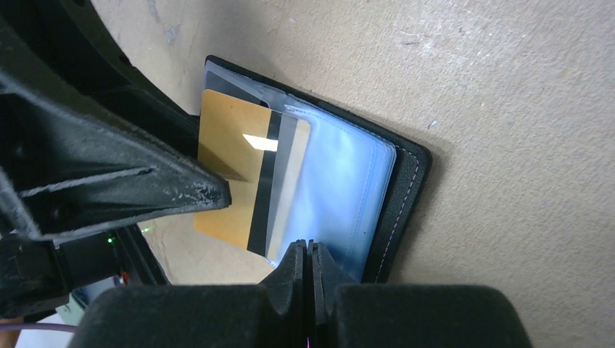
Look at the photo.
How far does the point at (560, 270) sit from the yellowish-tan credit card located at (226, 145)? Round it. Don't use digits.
fourteen centimetres
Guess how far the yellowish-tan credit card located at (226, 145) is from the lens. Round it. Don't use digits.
fifteen centimetres
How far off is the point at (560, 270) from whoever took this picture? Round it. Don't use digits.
nine centimetres
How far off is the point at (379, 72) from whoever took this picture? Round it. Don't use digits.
twelve centimetres
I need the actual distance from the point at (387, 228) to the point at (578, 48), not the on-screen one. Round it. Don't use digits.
eight centimetres
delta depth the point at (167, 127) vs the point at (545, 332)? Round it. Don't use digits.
six centimetres
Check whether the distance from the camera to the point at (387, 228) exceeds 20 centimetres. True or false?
false
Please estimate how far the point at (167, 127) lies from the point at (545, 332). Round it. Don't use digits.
seventeen centimetres
